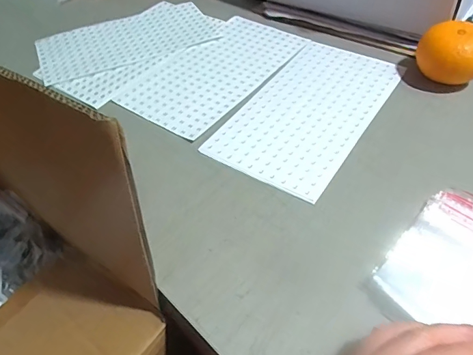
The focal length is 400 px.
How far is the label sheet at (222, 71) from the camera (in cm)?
48.5
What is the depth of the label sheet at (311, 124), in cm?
42.6
